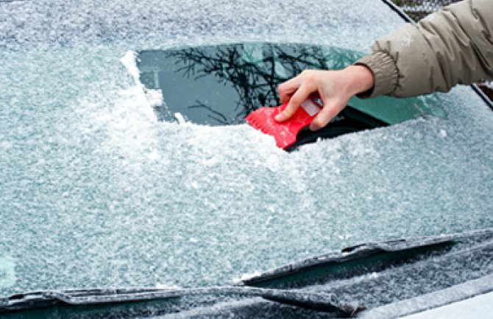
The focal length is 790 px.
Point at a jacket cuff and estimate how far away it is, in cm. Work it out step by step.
Pixel: (380, 74)
Endpoints: (379, 51), (381, 94)
Size in pixels = √((381 − 379)² + (94 − 51)²) = 43 px
True size ≈ 6.7 cm
Distance from the camera = focal length × true size / size in pixels = 790 × 6.7 / 43 = 123.1 cm
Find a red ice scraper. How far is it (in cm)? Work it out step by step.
Pixel: (286, 127)
Endpoints: (253, 127), (321, 109)
Size in pixels = √((321 − 253)² + (127 − 109)²) = 70 px
True size ≈ 10.4 cm
Distance from the camera = focal length × true size / size in pixels = 790 × 10.4 / 70 = 117.4 cm
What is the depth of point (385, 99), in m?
1.306
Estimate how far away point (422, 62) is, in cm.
126.6
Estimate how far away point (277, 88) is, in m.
1.245
